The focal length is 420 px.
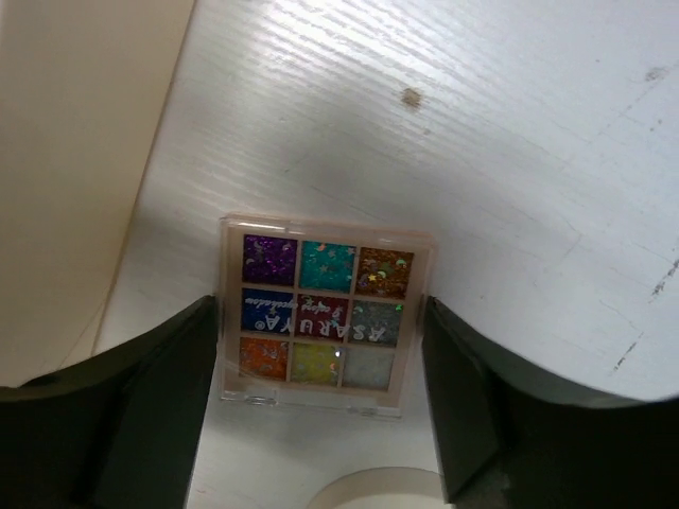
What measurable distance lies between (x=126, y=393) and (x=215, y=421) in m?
0.095

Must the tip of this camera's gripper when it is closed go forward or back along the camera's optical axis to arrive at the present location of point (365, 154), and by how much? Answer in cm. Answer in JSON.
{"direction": "back", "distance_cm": 1.8}

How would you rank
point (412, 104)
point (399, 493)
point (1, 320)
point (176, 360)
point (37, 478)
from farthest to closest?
point (399, 493), point (1, 320), point (412, 104), point (176, 360), point (37, 478)

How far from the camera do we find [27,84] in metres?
0.120

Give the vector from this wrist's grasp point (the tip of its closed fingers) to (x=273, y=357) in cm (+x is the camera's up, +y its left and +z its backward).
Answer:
(-1.9, 1.8, -0.4)

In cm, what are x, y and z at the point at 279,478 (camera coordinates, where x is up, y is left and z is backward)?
(-9.4, 2.6, -17.8)

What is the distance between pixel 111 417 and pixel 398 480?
132mm

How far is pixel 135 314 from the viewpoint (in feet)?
0.493

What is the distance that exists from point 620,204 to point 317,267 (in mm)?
103

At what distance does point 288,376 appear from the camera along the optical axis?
157mm

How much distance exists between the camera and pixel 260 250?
139mm

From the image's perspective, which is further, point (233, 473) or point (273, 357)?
point (233, 473)

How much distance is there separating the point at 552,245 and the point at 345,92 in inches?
3.40

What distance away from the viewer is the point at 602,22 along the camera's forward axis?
11.8 centimetres

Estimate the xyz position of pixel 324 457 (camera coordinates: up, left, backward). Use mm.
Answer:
(-83, 7, -174)

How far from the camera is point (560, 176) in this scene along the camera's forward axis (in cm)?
13.4

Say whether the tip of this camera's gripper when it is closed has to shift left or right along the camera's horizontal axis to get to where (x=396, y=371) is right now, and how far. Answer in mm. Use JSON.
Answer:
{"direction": "right", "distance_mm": 28}

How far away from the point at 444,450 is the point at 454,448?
0.012 m

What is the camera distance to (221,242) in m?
0.139

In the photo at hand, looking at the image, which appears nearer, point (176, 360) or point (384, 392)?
point (176, 360)

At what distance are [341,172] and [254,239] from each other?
0.036 meters

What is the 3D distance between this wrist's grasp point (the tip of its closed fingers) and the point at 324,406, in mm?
44

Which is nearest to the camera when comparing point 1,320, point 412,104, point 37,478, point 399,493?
point 37,478

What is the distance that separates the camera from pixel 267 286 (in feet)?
0.470

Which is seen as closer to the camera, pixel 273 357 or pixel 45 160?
pixel 45 160

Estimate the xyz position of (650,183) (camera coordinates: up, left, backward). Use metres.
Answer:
(0.025, -0.102, -0.135)

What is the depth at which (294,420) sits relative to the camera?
16.7cm
